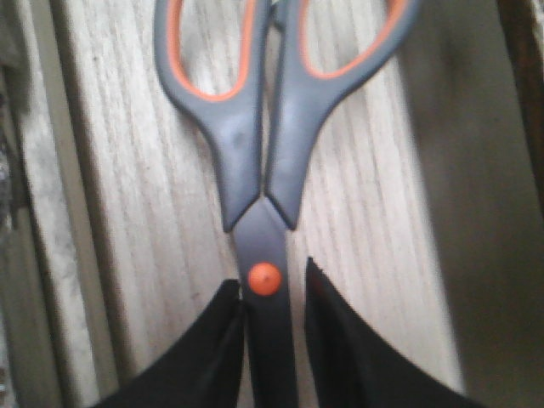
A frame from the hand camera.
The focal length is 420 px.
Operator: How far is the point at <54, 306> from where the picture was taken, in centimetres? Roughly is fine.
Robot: 10 cm.
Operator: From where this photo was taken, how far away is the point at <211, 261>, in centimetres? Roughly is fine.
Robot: 16 cm.
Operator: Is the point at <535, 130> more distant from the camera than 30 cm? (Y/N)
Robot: N.
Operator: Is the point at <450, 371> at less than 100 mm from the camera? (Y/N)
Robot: N.
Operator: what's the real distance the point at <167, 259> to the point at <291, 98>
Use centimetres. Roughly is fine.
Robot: 8 cm.
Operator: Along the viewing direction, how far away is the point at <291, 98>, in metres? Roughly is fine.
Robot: 0.11 m.
